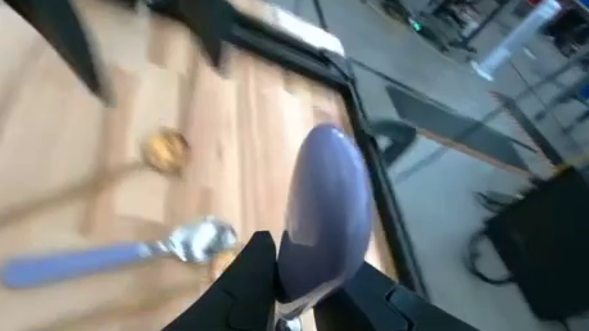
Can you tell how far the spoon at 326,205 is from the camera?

64 mm

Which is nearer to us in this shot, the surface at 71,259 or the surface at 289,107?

the surface at 71,259

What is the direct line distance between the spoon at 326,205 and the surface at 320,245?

7 mm

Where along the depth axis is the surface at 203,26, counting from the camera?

151 mm

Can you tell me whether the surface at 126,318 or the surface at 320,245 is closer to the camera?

the surface at 320,245

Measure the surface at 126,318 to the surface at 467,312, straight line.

1828 mm

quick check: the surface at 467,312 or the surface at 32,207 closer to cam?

the surface at 32,207

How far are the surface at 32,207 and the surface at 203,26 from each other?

208 mm

